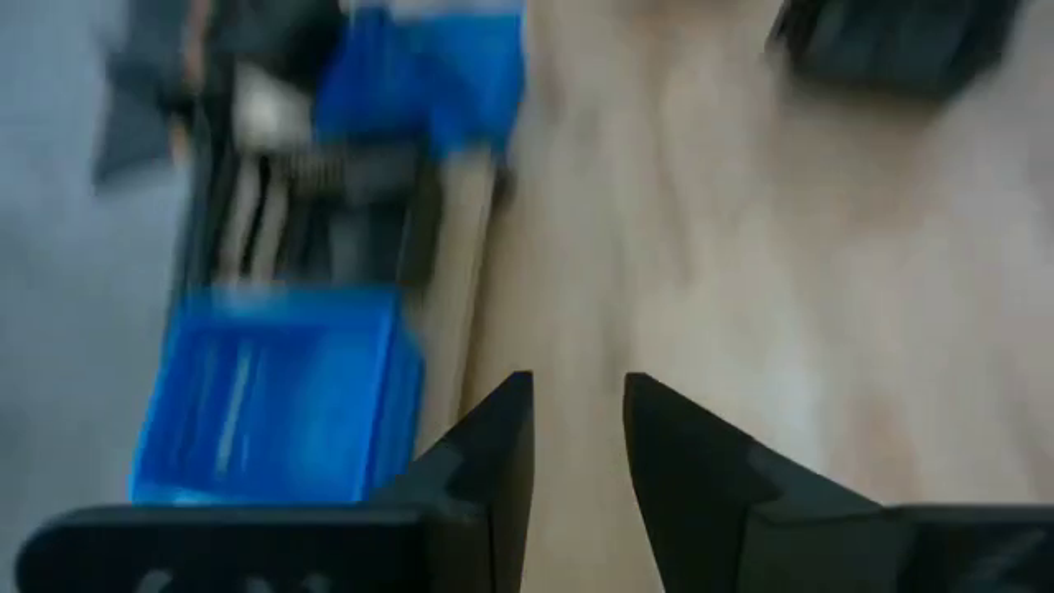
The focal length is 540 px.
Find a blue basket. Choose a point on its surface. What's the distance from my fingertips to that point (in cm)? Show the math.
Where the fingertips would meet: at (581, 394), depth ≈ 11.0 cm
Blue basket: at (280, 427), depth ≈ 35.1 cm
Ahead = object depth − fingertip depth = 35.1 − 11.0 = 24.1 cm
Right of the fingertips ≈ -17.6 cm
Down from the fingertips ≈ 6.4 cm
Distance = √(ahead² + right² + down²) = √(24.1² + (-17.6)² + 6.4²) = 30.5 cm
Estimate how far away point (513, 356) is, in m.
0.362
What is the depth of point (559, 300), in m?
0.363
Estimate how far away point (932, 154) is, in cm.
31.3
